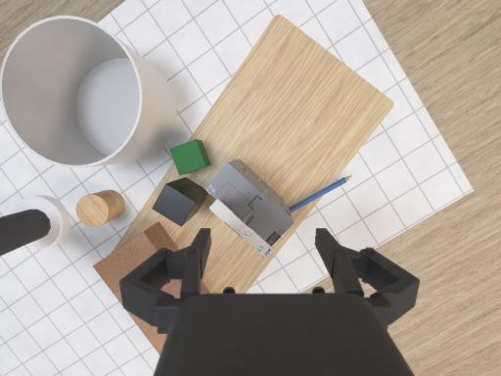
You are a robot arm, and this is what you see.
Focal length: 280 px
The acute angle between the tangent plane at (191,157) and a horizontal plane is 0°.
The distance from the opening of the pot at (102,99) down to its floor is 0.12 m.
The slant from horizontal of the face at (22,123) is 90°.
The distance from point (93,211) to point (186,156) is 0.16 m.
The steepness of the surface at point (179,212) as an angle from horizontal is 0°.
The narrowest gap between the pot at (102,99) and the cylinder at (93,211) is 0.05 m.
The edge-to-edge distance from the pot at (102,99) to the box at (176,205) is 0.06 m.
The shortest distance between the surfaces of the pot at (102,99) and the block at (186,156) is 0.02 m.
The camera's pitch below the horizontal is 82°.
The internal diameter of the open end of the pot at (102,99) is 0.16 m.
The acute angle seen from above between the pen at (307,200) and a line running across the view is 30°.
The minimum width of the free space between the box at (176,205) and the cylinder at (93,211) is 0.08 m.
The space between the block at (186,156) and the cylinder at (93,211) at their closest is 0.12 m.
